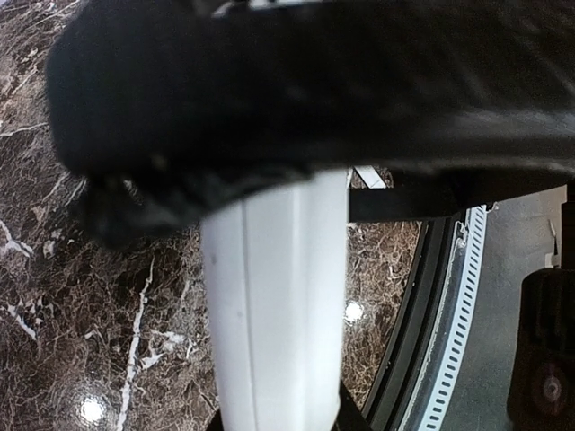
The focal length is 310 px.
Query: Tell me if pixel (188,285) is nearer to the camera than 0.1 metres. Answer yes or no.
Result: No
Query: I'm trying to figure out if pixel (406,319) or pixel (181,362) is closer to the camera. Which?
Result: Pixel (181,362) is closer.
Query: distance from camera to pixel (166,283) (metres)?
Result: It's about 0.243 metres away.
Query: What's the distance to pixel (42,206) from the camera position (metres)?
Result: Maybe 0.222 metres.
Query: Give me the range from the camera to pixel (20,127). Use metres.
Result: About 0.231 metres.
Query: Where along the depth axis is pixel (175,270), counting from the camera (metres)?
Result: Somewhere near 0.248 metres.
